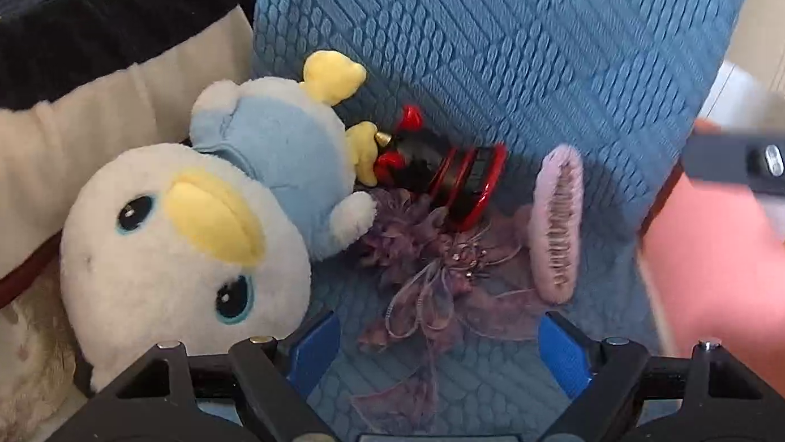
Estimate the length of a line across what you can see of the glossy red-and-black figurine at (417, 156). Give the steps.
Real size ≈ 9.2 cm
Endpoints: (377, 136), (491, 193)
Size in pixels = √((491 - 377)² + (193 - 136)²) = 127 px
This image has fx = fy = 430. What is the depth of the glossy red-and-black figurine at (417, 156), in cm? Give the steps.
Distance = focal length × real size / size in pixels = 430 × 9.2 / 127 = 31.1 cm
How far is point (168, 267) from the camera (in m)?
0.134
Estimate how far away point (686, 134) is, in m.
0.296
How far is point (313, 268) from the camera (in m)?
0.270
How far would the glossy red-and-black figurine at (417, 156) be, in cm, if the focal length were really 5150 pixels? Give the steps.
Distance = focal length × real size / size in pixels = 5150 × 9.2 / 127 = 373.1 cm
